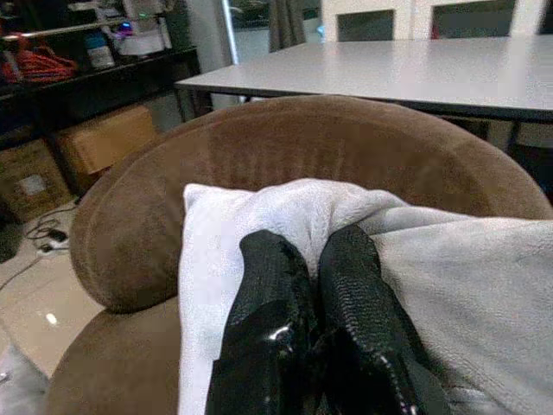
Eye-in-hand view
Which of these two is further from the camera: the surface at (x=178, y=147), the surface at (x=279, y=210)? Answer in JSON. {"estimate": "surface at (x=178, y=147)"}
distance from camera to the surface at (x=115, y=316), in centimeters? Answer in JSON. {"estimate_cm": 76}
How far is it from the surface at (x=419, y=180) over to the surface at (x=137, y=392), in centimeters? Answer in JSON. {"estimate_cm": 56}
